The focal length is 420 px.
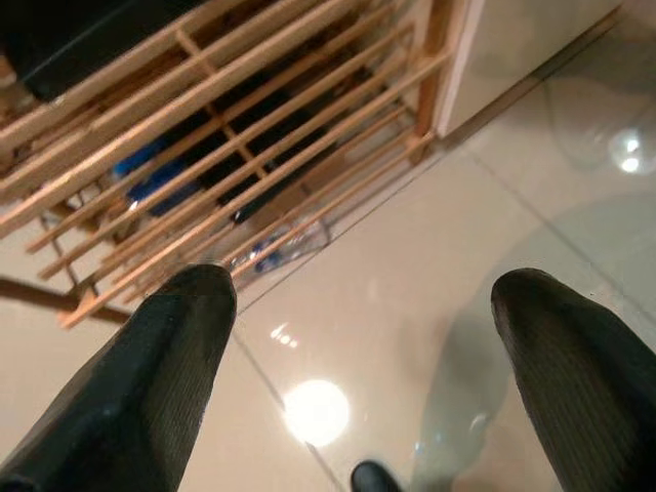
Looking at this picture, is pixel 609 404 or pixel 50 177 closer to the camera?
pixel 609 404

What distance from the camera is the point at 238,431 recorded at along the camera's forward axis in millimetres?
692

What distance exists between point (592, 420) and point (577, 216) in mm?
850

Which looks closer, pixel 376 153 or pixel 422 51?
pixel 422 51

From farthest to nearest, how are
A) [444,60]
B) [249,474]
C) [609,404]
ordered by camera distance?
[249,474]
[444,60]
[609,404]

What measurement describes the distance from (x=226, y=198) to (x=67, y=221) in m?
0.19

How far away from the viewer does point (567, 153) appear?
831 mm

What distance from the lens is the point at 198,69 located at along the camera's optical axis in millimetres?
336

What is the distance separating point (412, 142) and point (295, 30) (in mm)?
485

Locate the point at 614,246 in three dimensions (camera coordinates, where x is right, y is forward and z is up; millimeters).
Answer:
(527, 772, -1)

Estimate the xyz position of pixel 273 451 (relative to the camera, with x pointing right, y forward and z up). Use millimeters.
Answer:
(-96, 676, -335)

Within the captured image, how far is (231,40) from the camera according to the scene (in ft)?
1.10

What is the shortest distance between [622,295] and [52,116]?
2.829 feet

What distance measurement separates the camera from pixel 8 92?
13.26 inches

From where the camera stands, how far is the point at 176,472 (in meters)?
0.07

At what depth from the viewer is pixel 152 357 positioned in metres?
0.06

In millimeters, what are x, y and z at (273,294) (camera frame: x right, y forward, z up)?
(-107, 761, -89)

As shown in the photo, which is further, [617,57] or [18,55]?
[617,57]

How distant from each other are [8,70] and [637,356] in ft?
1.38

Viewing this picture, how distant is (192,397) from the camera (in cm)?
7.4

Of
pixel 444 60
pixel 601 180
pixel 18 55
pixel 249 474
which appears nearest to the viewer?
pixel 18 55

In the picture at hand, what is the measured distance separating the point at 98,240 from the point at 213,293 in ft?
1.53

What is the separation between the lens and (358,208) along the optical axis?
802 mm
